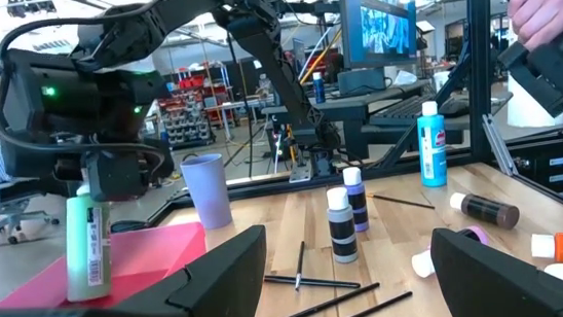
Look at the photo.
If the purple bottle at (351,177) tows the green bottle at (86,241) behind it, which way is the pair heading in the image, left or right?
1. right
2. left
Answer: 1
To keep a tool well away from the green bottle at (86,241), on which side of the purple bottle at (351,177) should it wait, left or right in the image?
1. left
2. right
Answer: 2
